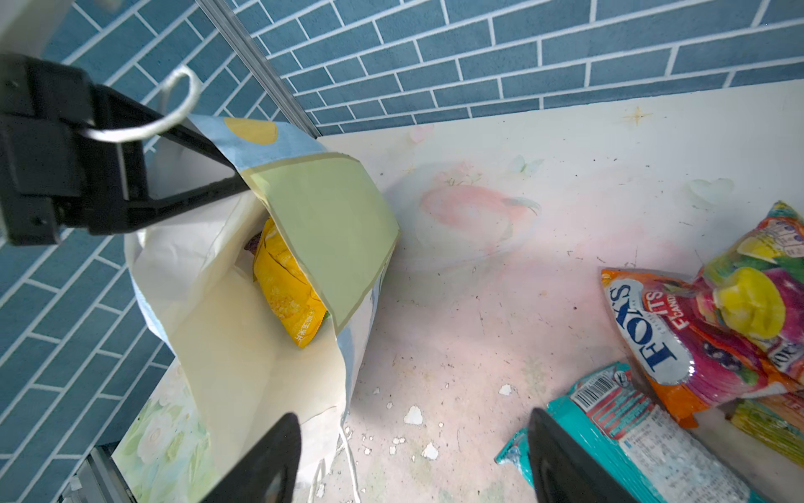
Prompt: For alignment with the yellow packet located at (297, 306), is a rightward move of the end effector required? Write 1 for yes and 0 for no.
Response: 0

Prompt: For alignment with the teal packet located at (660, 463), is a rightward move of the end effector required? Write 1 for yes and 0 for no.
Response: 1

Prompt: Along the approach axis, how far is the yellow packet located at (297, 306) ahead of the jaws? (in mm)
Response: ~218 mm.

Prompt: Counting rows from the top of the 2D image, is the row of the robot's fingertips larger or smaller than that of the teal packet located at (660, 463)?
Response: Smaller.

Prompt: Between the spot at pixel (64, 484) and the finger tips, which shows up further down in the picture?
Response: The spot at pixel (64, 484).

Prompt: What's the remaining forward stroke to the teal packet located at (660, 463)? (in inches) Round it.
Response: ~2 in.

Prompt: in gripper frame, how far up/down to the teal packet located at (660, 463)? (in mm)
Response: Down 111 mm.

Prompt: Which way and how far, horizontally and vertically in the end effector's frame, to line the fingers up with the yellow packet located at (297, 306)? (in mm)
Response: Left 129 mm / down 107 mm.

